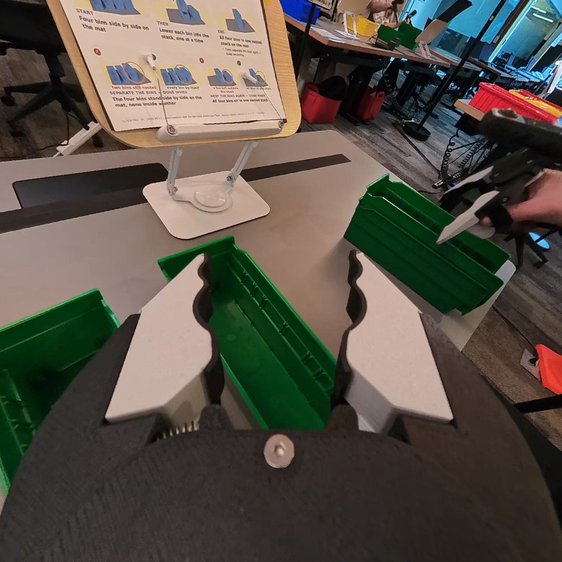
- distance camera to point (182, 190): 516 mm
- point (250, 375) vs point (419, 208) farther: point (419, 208)
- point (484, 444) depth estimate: 54 mm
